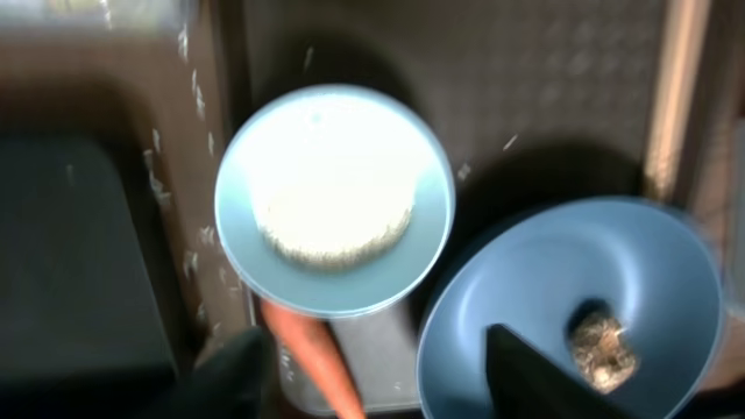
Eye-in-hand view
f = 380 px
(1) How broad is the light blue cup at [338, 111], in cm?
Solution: 12.1
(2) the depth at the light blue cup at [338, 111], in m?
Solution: 0.212
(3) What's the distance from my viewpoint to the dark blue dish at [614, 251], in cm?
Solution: 26.0
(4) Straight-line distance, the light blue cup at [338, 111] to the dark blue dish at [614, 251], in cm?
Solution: 21.0
